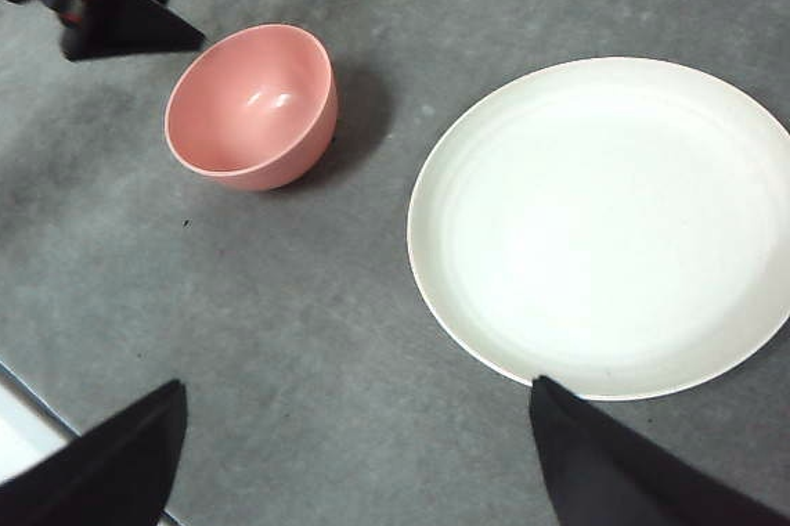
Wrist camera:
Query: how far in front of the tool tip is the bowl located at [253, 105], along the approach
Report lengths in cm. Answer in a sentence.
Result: Counting only the direction the gripper points, the bowl located at [253, 105] is ahead of the jaw tips by 36.2 cm.
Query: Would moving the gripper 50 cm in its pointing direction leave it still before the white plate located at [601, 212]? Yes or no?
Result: No
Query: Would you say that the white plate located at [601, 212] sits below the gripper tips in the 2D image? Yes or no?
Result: No.
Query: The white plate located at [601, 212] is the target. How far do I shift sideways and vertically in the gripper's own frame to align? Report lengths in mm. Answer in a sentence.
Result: The alignment correction needed for the white plate located at [601, 212] in the tool frame is 135 mm right and 36 mm down.
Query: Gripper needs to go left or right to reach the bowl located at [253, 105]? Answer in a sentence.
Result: From the hand's current position, the bowl located at [253, 105] is to the left.
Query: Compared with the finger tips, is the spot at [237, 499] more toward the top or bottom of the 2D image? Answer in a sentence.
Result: The spot at [237, 499] is closer to the bottom edge than the finger tips.
